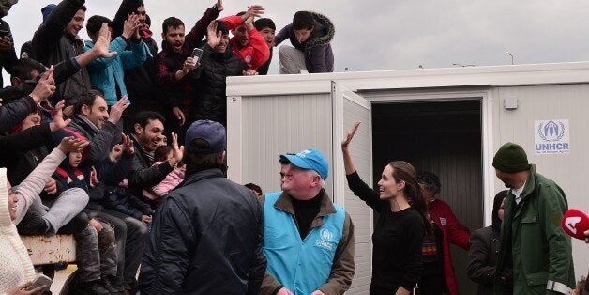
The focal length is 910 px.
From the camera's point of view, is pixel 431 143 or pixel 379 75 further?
pixel 431 143

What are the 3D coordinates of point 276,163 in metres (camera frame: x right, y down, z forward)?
(-0.17, 0.15, 8.42)

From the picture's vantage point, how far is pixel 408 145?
11539 millimetres

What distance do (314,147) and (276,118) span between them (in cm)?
46

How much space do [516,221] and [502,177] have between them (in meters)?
0.31

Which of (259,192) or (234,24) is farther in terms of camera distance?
(234,24)

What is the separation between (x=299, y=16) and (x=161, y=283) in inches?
261

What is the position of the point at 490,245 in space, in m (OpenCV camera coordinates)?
(1.62, 0.81, 7.57)

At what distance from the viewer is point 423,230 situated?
6301 mm

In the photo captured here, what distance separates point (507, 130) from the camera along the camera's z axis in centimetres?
803

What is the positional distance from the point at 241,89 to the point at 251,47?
1876 millimetres

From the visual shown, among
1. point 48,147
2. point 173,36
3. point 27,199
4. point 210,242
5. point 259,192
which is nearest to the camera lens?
point 210,242

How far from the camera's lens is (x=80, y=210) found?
21.1 feet

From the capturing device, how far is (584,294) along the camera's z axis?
16.0 feet

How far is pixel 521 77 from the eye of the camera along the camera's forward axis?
26.3 feet

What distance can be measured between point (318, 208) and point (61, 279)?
2409mm

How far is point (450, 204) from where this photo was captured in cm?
1120

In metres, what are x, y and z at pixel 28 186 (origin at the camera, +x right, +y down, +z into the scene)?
(-1.70, 0.25, 5.86)

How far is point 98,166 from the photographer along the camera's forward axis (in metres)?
7.34

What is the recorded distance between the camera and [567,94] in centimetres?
793

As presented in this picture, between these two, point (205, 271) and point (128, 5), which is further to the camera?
point (128, 5)

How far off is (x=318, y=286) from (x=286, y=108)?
3.30m

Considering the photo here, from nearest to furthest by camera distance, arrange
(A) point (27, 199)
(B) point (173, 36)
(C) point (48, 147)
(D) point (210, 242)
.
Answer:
1. (D) point (210, 242)
2. (A) point (27, 199)
3. (C) point (48, 147)
4. (B) point (173, 36)
